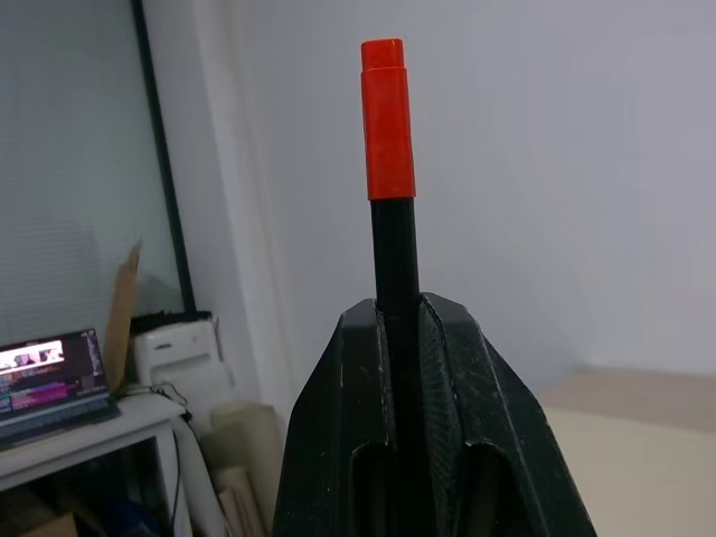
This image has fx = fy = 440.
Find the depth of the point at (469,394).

The point at (469,394) sits about 0.064 m away.

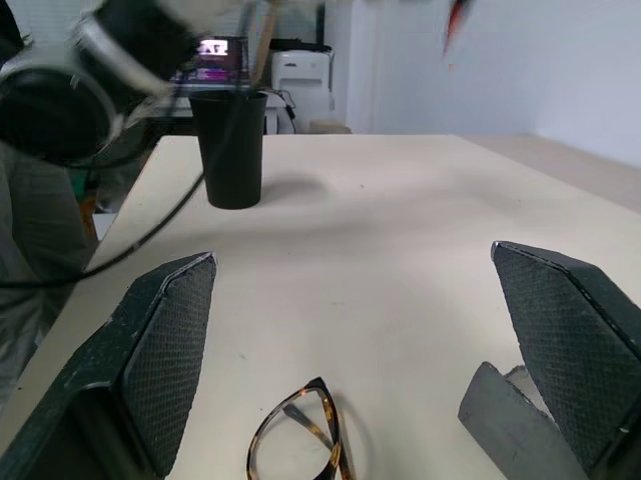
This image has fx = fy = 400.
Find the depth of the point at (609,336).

The point at (609,336) sits about 0.062 m away.

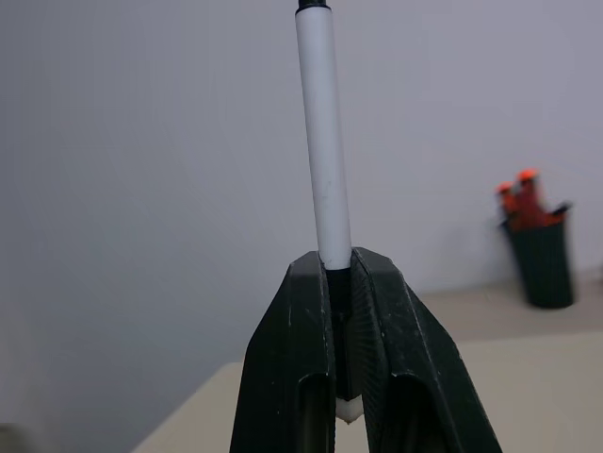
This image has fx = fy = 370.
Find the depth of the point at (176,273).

The point at (176,273) sits about 0.818 m away.

